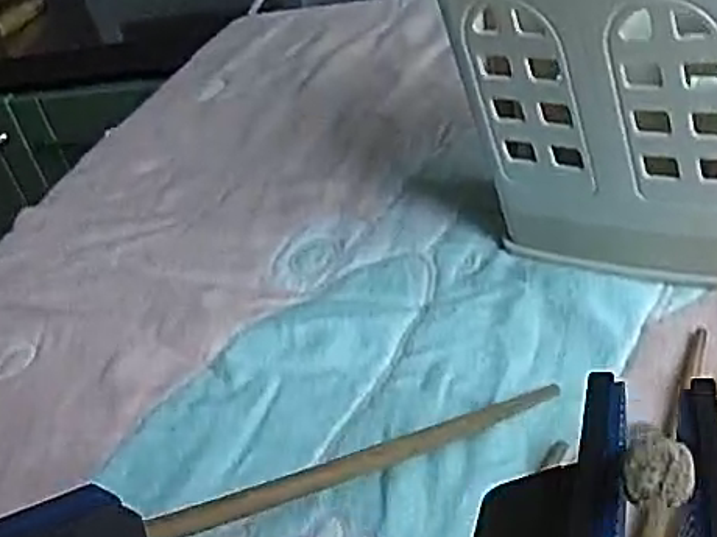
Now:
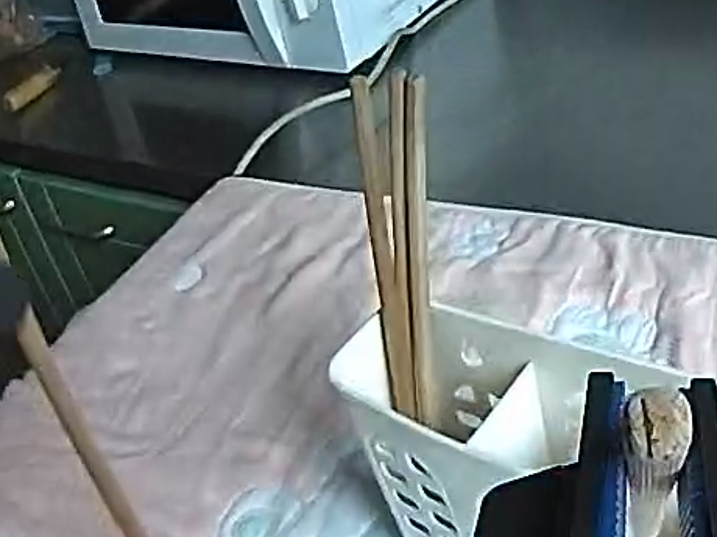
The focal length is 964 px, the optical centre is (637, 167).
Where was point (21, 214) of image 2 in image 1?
[13, 144]
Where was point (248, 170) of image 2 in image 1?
[261, 9]
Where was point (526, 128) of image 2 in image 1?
out of view
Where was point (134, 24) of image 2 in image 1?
out of view
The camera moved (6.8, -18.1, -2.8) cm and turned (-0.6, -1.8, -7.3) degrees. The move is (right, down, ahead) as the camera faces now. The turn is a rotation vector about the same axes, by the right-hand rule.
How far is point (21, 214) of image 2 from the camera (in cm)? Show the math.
In image 1: (13, 144)
Lens distortion: too large to triangulate
Estimated depth ≈ 99.2 cm
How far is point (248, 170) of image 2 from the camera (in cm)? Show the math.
In image 1: (261, 9)
Lens distortion: too large to triangulate
Estimated depth ≈ 80.9 cm
